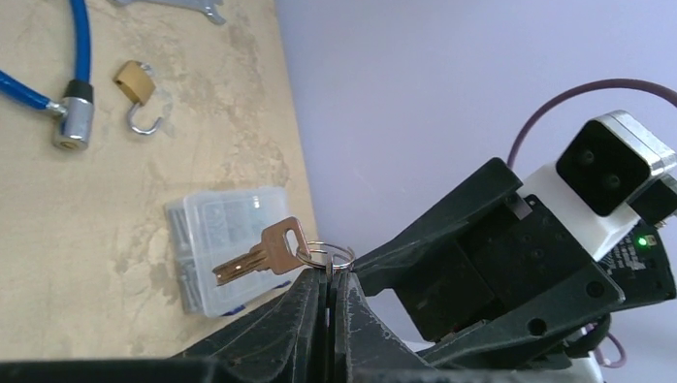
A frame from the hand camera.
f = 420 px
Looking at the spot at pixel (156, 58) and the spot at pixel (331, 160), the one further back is the spot at pixel (331, 160).
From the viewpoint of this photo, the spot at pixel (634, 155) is 19.8 centimetres away.
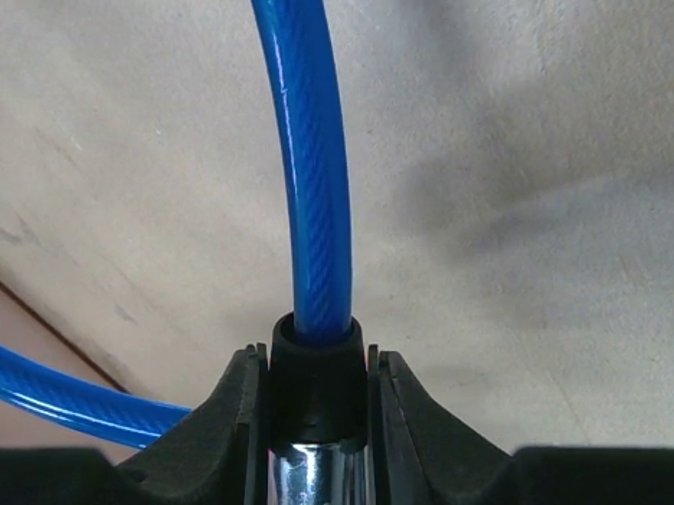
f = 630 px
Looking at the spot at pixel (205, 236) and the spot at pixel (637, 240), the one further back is the spot at pixel (205, 236).
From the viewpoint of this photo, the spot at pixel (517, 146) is 13.4 centimetres away.
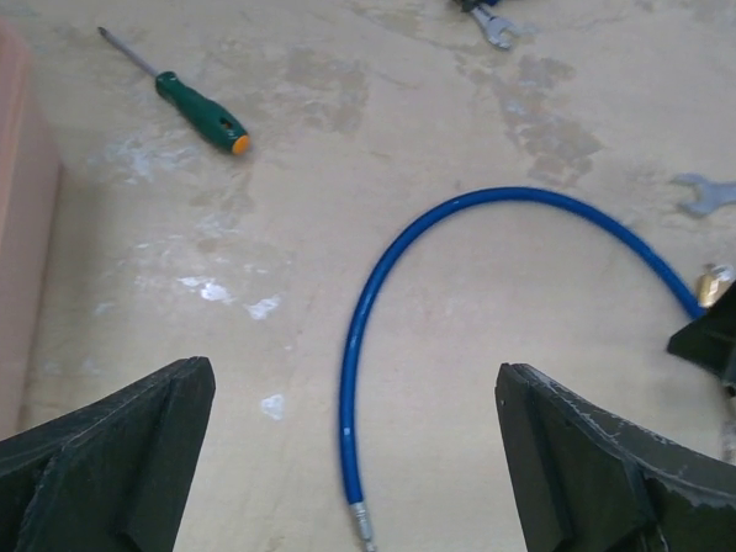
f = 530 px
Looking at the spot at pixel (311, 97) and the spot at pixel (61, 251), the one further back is the spot at pixel (311, 97).
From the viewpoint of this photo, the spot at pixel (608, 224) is 46.0 centimetres away.
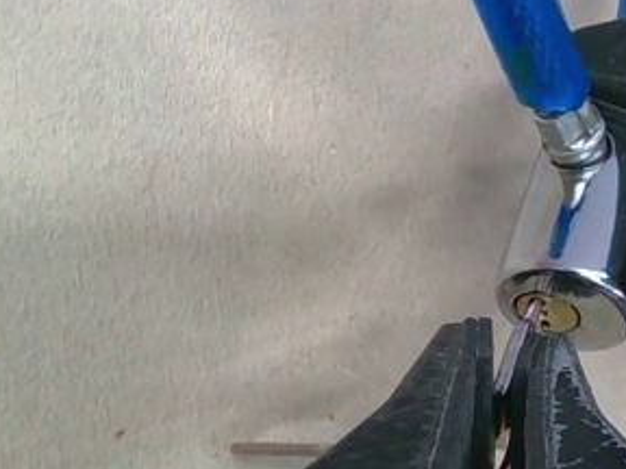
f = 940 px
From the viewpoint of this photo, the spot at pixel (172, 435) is 17.0 centimetres away.
